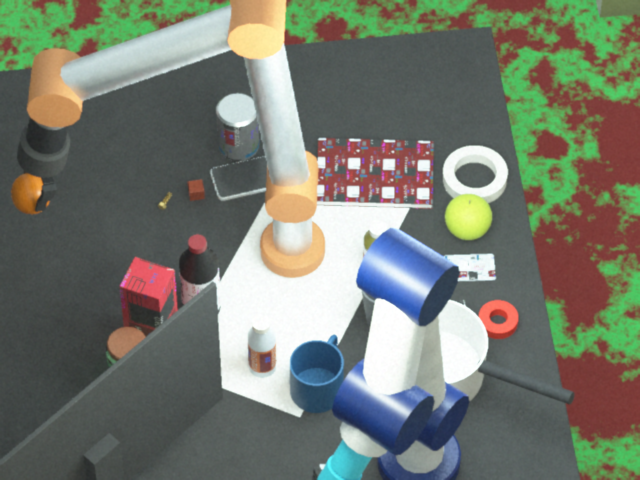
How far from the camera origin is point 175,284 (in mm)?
4772

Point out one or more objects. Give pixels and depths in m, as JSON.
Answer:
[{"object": "block", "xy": [196, 190], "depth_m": 4.855}, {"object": "box", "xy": [147, 295], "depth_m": 4.527}]

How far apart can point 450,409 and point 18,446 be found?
0.71 m

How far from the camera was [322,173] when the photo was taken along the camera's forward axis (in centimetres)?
489.2

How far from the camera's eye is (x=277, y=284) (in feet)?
15.65

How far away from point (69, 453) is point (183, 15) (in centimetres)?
216.4

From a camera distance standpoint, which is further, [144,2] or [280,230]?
[144,2]

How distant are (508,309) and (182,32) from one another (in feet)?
2.65

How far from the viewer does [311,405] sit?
181.20 inches

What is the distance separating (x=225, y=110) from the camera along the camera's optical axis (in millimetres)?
4852

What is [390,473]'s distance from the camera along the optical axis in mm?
4514

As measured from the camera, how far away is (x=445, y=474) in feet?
14.80

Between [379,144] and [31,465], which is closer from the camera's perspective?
[31,465]

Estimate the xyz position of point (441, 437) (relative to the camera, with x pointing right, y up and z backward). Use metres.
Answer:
(0.194, -0.315, -4.395)

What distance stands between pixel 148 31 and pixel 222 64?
3.804 ft

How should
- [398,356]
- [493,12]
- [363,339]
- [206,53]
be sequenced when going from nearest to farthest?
[398,356], [206,53], [363,339], [493,12]

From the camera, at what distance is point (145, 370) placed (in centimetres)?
424.3

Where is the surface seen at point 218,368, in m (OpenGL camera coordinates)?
(-0.163, -0.207, -4.441)
